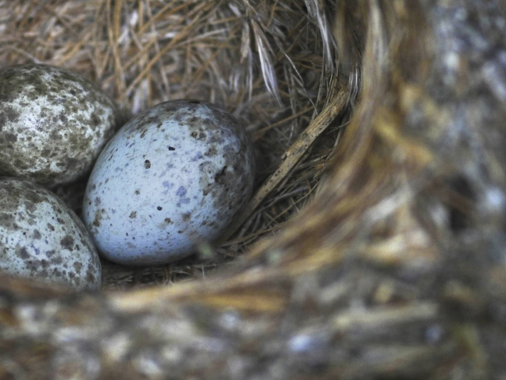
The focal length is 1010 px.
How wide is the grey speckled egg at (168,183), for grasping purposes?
Approximately 1.6 centimetres.
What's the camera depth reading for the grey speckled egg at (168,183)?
It's roughly 11.2 centimetres from the lens.
